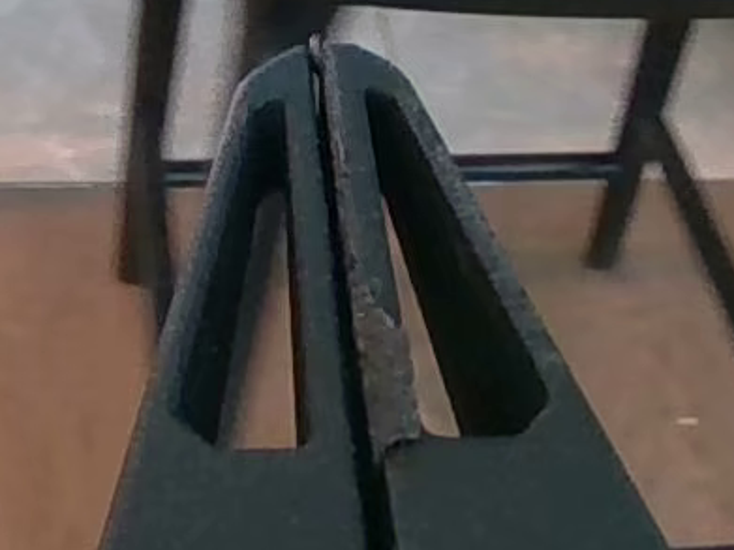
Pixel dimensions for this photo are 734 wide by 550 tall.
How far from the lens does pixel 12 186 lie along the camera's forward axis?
41.77 inches

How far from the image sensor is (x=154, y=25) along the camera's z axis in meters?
0.776

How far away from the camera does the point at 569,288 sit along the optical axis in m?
1.055

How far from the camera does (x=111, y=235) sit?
103.5cm

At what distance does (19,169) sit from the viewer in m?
1.077

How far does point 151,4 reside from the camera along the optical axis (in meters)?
0.763

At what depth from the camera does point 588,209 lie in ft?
3.677
